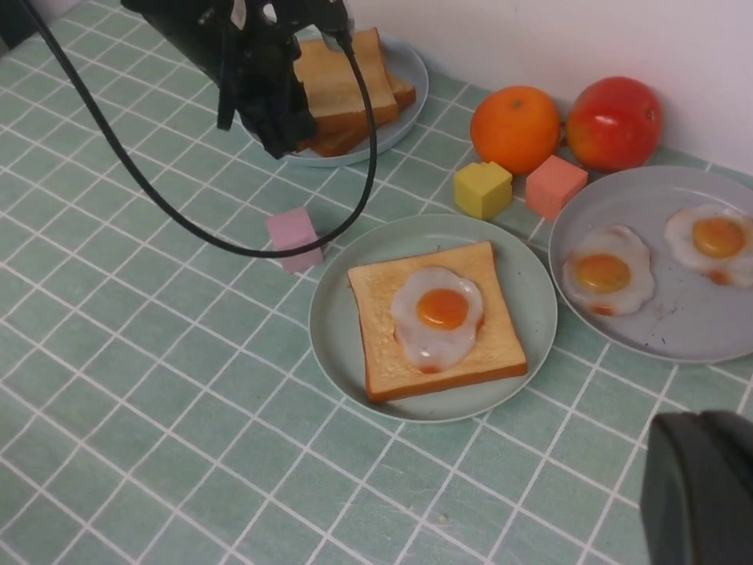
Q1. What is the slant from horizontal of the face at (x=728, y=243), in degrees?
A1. 9

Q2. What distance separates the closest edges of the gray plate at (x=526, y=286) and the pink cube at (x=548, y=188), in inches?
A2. 1.5

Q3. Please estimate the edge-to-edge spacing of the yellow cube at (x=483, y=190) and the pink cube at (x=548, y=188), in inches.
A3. 0.5

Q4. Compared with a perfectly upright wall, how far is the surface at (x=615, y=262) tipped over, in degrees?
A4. 83

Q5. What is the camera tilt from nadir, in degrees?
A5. 38

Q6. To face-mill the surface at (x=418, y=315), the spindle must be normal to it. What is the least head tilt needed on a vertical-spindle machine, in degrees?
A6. 1

